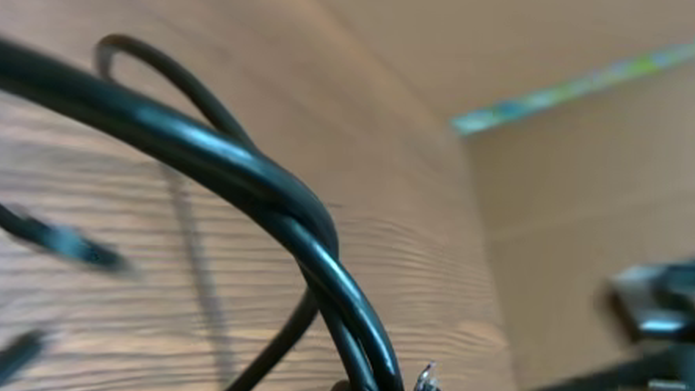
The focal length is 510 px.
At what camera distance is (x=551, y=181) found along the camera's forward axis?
887 millimetres

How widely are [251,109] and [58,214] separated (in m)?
0.193

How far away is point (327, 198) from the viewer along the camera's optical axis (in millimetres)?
477

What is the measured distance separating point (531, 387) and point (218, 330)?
69.5 cm

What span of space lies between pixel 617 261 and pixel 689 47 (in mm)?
377

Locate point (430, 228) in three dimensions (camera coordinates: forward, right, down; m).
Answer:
(0.692, 0.115, 0.046)

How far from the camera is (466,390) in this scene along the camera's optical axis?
63.1 cm

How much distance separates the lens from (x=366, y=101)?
0.632 metres

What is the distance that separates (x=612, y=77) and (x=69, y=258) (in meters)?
0.888

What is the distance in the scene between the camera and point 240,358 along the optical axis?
324mm

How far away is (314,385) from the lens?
1.239 feet

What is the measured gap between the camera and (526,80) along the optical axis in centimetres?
85.5

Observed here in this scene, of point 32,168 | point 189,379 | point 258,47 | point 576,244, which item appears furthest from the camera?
point 576,244

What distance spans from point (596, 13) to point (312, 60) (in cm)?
43.9

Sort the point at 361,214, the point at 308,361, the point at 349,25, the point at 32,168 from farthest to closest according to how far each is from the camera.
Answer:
the point at 349,25
the point at 361,214
the point at 308,361
the point at 32,168

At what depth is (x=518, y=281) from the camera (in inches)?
34.72

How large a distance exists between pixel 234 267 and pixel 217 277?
0.057 feet

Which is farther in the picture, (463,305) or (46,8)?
(463,305)

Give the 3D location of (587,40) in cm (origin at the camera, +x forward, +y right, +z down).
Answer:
(76.6, 36.9, -23.9)

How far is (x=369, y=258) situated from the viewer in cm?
51.3

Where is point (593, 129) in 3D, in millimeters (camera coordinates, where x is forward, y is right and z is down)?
(866, 433, -116)

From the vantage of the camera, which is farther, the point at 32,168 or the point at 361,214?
the point at 361,214

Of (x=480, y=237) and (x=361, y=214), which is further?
(x=480, y=237)
